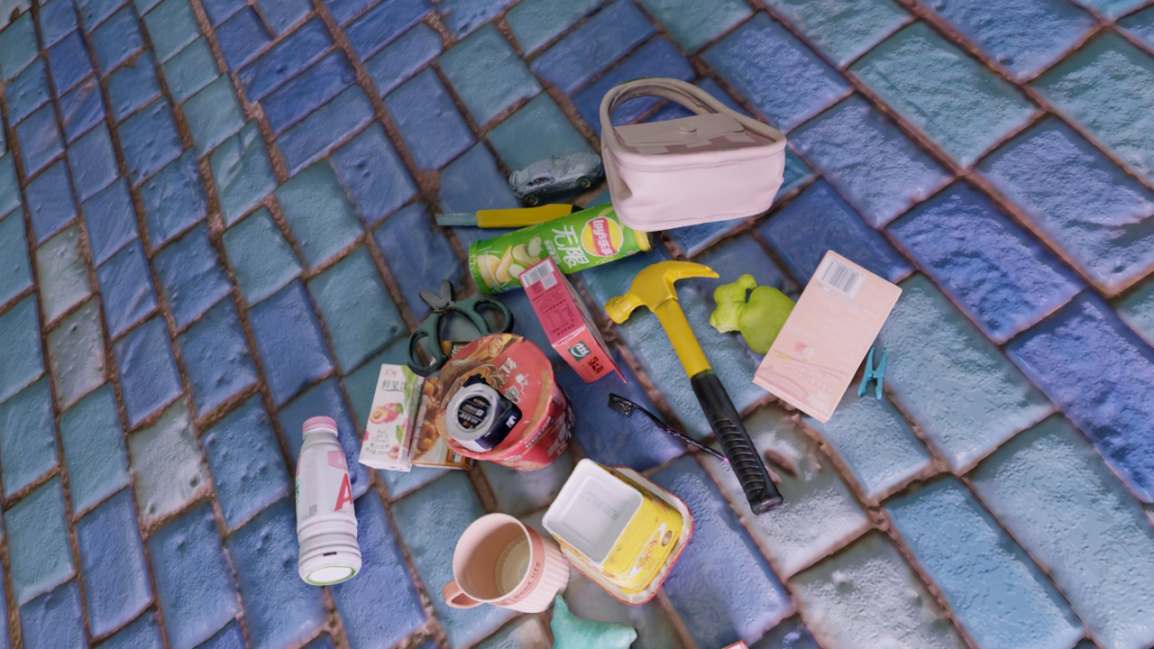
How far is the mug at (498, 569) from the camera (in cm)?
82.3
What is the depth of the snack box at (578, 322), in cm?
90.7
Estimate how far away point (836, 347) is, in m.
0.82
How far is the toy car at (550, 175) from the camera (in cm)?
105.1
